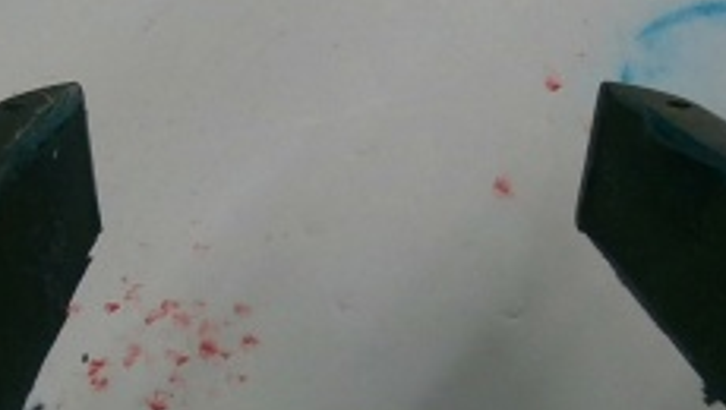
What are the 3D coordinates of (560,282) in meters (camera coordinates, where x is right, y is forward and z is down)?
(0.040, 0.146, 0.016)

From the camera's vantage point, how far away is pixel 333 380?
0.490ft

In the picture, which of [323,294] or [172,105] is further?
[172,105]

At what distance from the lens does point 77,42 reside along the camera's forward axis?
22.8 cm

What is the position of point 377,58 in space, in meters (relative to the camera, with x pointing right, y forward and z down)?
(0.003, 0.186, -0.040)

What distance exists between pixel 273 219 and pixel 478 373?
6.3 cm

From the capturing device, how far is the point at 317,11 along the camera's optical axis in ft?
0.660

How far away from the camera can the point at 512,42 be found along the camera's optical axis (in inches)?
6.93

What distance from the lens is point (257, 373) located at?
0.155 metres

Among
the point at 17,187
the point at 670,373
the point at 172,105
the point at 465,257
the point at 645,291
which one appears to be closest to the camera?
the point at 17,187

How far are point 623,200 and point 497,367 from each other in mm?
52

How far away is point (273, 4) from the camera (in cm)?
20.8

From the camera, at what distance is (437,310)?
15.0 centimetres

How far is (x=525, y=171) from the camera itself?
159mm

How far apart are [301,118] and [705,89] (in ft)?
0.315

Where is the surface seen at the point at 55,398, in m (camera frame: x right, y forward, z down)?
(-0.077, 0.166, 0.048)

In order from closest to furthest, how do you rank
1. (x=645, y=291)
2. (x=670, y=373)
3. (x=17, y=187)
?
(x=17, y=187), (x=645, y=291), (x=670, y=373)

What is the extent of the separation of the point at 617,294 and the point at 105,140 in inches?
5.78

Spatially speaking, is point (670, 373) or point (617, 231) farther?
point (670, 373)

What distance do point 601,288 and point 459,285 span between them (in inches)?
1.12

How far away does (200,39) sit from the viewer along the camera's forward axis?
0.210m

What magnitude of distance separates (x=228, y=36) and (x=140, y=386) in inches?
4.21
